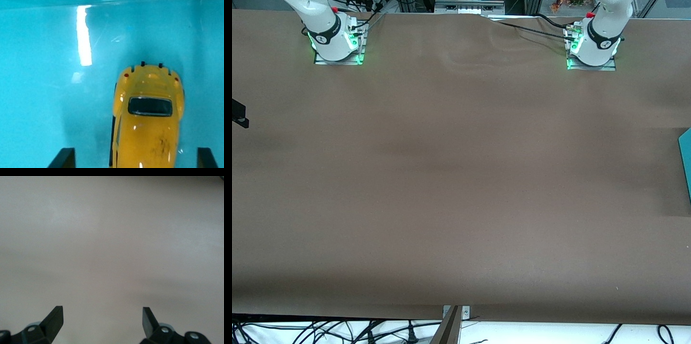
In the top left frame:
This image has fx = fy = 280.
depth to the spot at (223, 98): 18.6 cm
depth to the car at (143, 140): 15.5 cm
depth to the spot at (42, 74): 19.7 cm
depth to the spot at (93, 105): 19.8 cm
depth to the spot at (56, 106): 20.2 cm
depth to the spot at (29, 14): 18.8 cm
